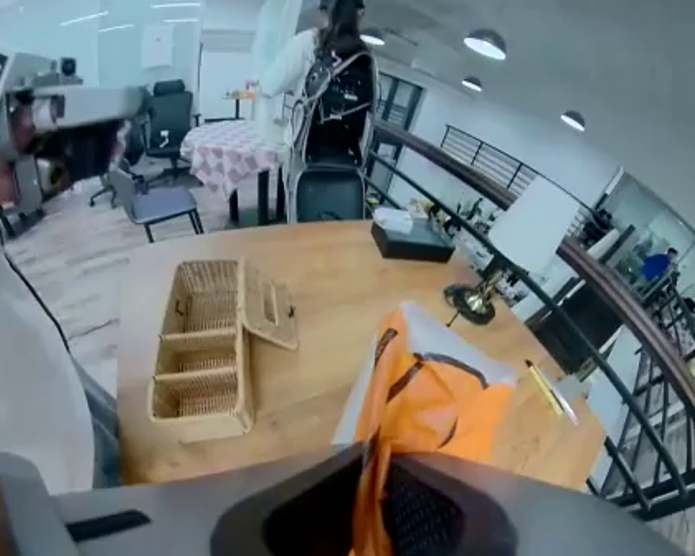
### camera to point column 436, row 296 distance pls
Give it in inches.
26.3 inches

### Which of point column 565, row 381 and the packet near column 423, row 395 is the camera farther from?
Point column 565, row 381

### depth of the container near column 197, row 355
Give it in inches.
14.7 inches

